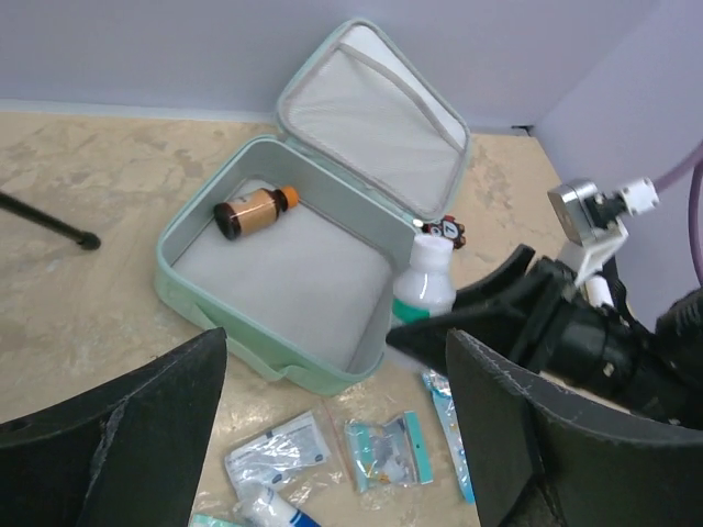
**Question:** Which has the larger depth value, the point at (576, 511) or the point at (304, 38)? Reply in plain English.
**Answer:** The point at (304, 38), by depth.

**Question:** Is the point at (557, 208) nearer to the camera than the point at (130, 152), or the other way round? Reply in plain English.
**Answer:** It's the point at (557, 208).

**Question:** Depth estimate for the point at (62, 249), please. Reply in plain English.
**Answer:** It's roughly 44.3 centimeters from the lens.

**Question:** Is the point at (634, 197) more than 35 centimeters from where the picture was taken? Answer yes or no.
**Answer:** No.

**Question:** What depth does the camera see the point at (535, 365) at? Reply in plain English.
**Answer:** Its depth is about 27.7 centimeters.

